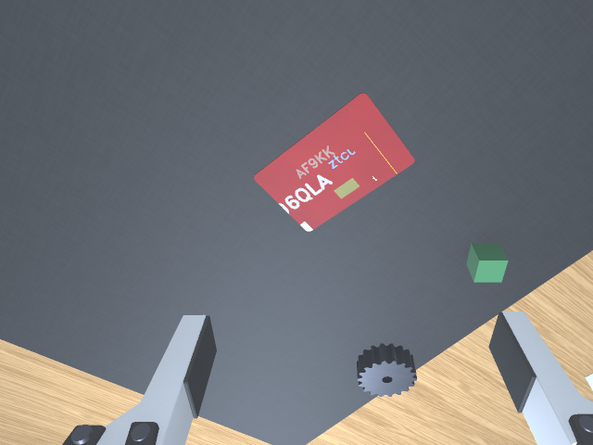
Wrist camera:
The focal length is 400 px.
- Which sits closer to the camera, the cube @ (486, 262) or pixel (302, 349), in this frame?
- the cube @ (486, 262)
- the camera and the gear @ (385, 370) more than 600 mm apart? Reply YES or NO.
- NO
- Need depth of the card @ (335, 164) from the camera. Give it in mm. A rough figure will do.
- 243 mm
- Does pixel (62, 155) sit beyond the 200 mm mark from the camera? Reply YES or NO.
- YES
